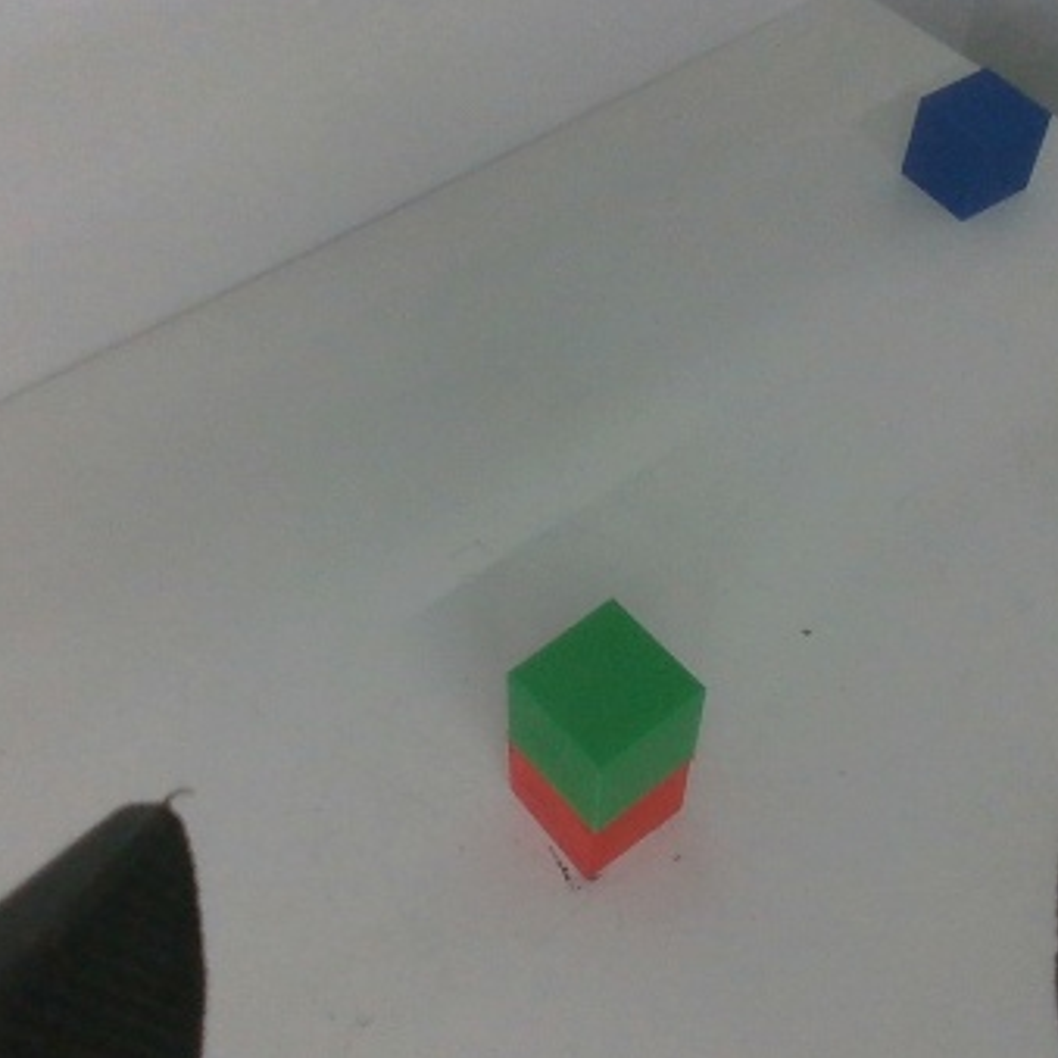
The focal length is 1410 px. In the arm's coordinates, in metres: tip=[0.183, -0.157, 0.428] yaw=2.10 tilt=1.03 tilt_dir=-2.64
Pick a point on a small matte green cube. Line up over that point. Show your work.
Small matte green cube: at (610, 691)
Going straight down, the gripper lands: below the picture
Gap right in the picture ≈ 0.013 m
Gap up in the picture ≈ 0.202 m
Picture right, in the arm's axes = (cos(yaw), sin(yaw)) = (cos(2.10), sin(2.10)) = (-0.505, 0.863)
Picture up, in the arm's axes = (-sin(yaw), cos(yaw)) = (-0.863, -0.505)
Move = gap right · picture right + gap up · picture up = 0.013 · (-0.505, 0.863) + 0.202 · (-0.863, -0.505) = (-0.181, -0.091) m
New position = tip + move = (0.183, -0.157) + (-0.181, -0.091) = (0.002, -0.248) m
Distance to move = √((-0.181)² + (-0.091)²) = 0.203 m
Lined up before the move (within 0.02 m)? 0.203 ≥ 0.02, so no
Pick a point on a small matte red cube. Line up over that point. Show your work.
Small matte red cube: at (588, 850)
Going straight down, the gripper lands: below the picture
Gap right in the picture ≈ 0.005 m
Gap up in the picture ≈ 0.179 m
Picture right, in the arm's axes = (cos(yaw), sin(yaw)) = (cos(2.10), sin(2.10)) = (-0.505, 0.863)
Picture up, in the arm's axes = (-sin(yaw), cos(yaw)) = (-0.863, -0.505)
Move = gap right · picture right + gap up · picture up = 0.005 · (-0.505, 0.863) + 0.179 · (-0.863, -0.505) = (-0.157, -0.086) m
New position = tip + move = (0.183, -0.157) + (-0.157, -0.086) = (0.026, -0.243) m
Distance to move = √((-0.157)² + (-0.086)²) = 0.179 m
Lined up before the move (within 0.02 m)? 0.179 ≥ 0.02, so no
